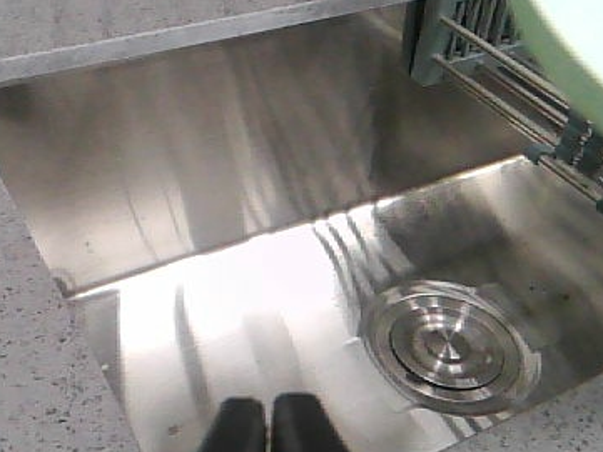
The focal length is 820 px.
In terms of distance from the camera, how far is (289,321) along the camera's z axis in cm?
64.3

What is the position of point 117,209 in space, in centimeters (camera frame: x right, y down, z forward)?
(-13.6, -1.2, 60.3)

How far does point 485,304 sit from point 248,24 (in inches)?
11.72

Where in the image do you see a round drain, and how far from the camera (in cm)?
(451, 346), 64.3 cm

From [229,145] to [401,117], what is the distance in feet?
0.54

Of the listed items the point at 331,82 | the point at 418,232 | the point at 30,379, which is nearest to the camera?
the point at 30,379

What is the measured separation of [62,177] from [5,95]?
0.07 metres

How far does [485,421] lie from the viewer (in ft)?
1.96

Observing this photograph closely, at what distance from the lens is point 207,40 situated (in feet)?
1.85

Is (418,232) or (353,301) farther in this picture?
(418,232)

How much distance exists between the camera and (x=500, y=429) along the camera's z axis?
0.32 m

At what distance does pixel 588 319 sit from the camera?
0.67m

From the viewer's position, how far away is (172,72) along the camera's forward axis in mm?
563

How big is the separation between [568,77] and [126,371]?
1.304ft

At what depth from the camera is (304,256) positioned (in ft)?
2.29

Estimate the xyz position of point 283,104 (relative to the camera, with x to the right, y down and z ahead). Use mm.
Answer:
(-14, -93, 630)

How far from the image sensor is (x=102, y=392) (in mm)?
315
